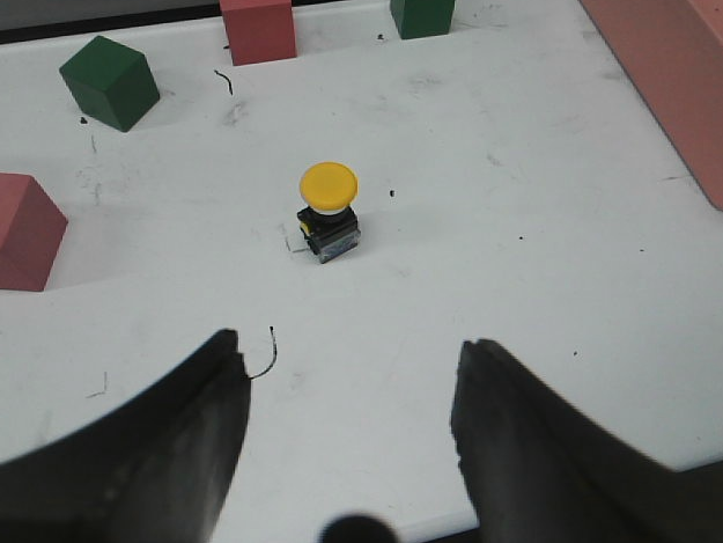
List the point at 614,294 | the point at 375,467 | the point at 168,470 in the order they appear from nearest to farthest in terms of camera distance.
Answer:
the point at 168,470
the point at 375,467
the point at 614,294

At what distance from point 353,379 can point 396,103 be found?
0.830ft

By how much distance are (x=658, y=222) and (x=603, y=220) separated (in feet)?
0.143

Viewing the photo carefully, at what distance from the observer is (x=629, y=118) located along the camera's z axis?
1.640 ft

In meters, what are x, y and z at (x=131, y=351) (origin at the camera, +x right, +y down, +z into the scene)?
(-0.156, 0.054, 0.390)

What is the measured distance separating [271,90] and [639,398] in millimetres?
381

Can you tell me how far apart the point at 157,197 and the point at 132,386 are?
151 mm

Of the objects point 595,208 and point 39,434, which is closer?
point 39,434

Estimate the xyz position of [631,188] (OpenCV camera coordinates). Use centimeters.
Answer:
(22.1, -6.8, 46.6)

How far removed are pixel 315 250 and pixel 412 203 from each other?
0.092m

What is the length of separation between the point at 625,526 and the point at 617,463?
0.49 inches

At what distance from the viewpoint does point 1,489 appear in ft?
0.209

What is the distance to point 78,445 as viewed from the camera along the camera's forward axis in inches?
2.93

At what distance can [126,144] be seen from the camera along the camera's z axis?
471 mm

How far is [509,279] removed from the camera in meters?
0.424

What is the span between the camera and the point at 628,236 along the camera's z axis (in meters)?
0.444

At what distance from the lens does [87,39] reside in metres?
0.524

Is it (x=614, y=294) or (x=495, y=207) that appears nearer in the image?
(x=614, y=294)

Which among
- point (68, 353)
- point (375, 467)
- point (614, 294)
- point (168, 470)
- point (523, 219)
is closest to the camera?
point (168, 470)

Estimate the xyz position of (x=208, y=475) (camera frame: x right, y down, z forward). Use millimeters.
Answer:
(-26, 34, 97)

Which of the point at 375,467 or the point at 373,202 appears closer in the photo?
the point at 375,467

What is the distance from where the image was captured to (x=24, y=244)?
38.1 cm

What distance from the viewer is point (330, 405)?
377 millimetres
